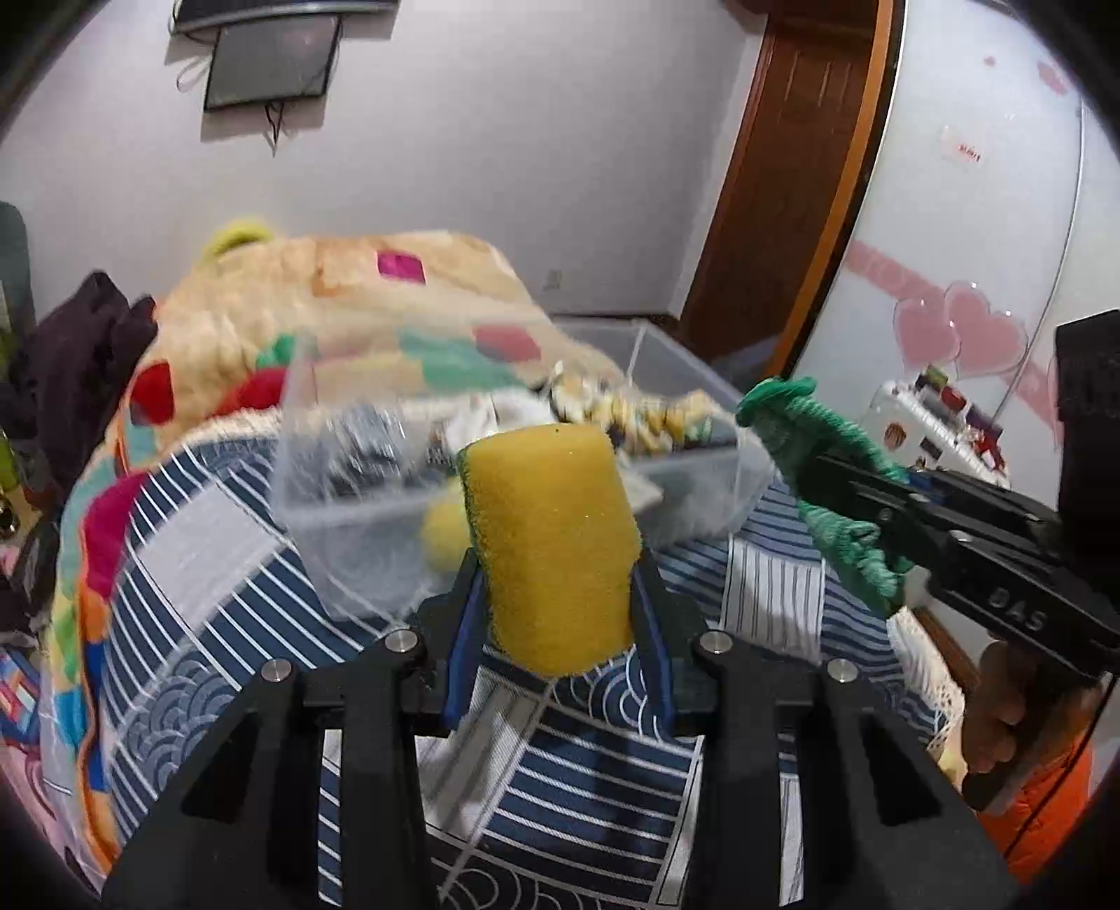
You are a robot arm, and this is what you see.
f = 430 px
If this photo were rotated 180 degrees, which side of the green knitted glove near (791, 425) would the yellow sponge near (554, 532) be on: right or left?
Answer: Right.
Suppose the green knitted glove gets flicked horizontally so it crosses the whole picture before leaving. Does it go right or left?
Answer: Left.
